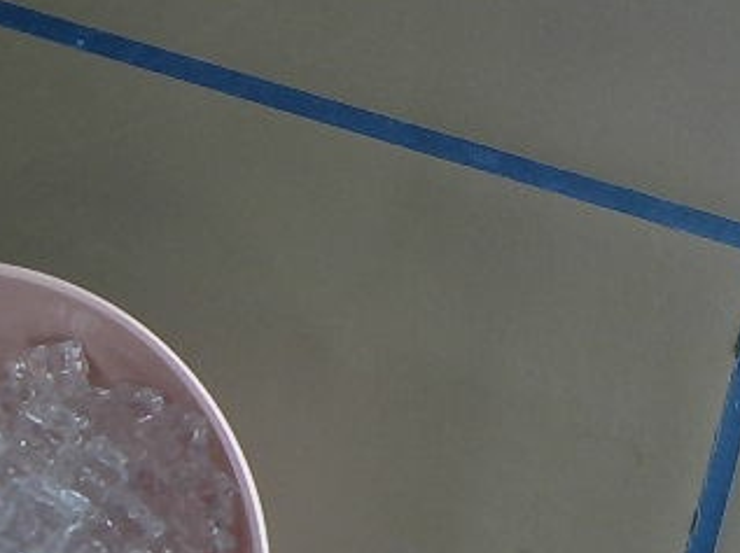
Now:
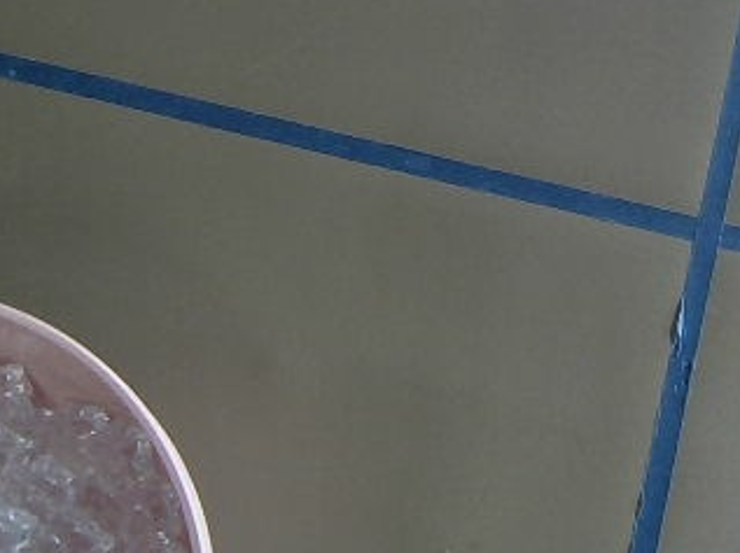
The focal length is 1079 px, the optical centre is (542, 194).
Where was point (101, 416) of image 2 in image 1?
[158, 399]
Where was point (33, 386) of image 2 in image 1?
[90, 364]
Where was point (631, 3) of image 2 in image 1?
[712, 7]
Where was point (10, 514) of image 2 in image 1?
[62, 494]
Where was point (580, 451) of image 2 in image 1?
[636, 463]
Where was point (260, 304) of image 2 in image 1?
[319, 293]
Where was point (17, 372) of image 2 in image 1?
[75, 349]
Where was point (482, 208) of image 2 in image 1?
[549, 209]
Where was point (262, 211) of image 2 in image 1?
[326, 198]
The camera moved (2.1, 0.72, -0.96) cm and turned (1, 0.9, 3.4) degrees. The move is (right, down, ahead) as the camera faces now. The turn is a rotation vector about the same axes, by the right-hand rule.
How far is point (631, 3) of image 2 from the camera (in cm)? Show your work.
Match in image 1: (712, 7)
Lens distortion: small
Corrected for the turn = (712, 7) rotated by (-1, -0.9, -3.4) degrees = (683, 18)
Shift in x = 683 − 631 = 52 px
Pixels from centre = 683 − 542 = 141 px
Depth = (focal length × move right − pixels from centre × move ahead) / shift = (1079 × 2.1 − 141 × (-0.96)) / 52 = (2265.9 − (-135.36)) / 52 = 2401.26 / 52 = 46.2 cm
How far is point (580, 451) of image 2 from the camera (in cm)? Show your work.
Match in image 1: (636, 463)
Lens distortion: small
Corrected for the turn = (636, 463) rotated by (-1, -0.9, -3.4) degrees = (636, 477)
Shift in x = 636 − 580 = 56 px
Pixels from centre = 636 − 542 = 94 px
Depth = (focal length × move right − pixels from centre × move ahead) / shift = (1079 × 2.1 − 94 × (-0.96)) / 56 = (2265.9 − (-90.24)) / 56 = 2356.14 / 56 = 42.1 cm
